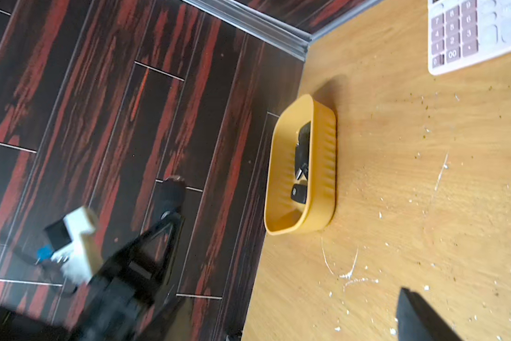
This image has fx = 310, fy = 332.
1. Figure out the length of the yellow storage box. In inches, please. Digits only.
9.4
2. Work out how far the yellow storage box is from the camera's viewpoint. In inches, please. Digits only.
24.4
